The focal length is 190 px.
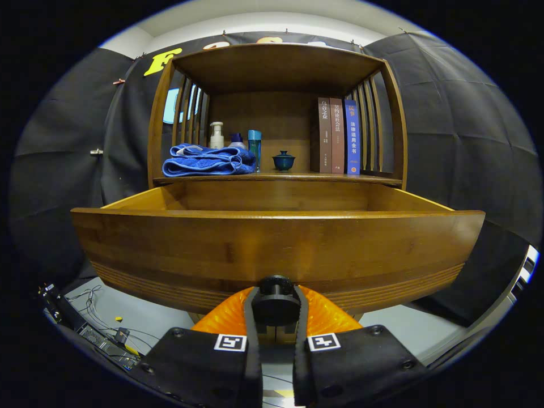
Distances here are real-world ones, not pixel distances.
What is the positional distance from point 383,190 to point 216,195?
39.3 centimetres

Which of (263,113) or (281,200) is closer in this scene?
(281,200)

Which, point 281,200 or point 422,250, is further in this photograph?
point 281,200

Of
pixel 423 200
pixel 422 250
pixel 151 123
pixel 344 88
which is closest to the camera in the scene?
pixel 422 250

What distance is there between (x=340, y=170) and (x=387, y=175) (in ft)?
0.50

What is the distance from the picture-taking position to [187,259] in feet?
0.51

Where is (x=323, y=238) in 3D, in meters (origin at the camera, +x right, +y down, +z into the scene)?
(0.042, 0.033, 0.147)

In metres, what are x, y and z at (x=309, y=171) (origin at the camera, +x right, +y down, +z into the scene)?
(0.134, -0.136, 0.655)

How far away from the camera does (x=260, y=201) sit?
43.6cm

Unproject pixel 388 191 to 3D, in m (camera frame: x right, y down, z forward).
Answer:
(0.247, -0.033, 0.340)

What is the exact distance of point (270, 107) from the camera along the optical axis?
60.0cm

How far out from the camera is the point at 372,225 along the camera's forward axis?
0.14 metres

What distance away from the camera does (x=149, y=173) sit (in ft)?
1.05

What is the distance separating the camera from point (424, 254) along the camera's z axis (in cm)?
14.8

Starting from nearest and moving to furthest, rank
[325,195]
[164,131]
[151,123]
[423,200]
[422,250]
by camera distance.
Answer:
[422,250], [423,200], [151,123], [325,195], [164,131]

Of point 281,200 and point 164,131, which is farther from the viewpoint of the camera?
point 164,131

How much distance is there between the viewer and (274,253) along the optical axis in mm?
150

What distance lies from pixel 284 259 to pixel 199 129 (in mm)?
573

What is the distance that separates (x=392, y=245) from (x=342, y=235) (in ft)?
0.19

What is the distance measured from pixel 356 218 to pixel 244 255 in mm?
100

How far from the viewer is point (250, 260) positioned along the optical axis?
0.498ft

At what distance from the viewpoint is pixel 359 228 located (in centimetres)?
14.4

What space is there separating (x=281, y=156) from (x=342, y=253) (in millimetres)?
444
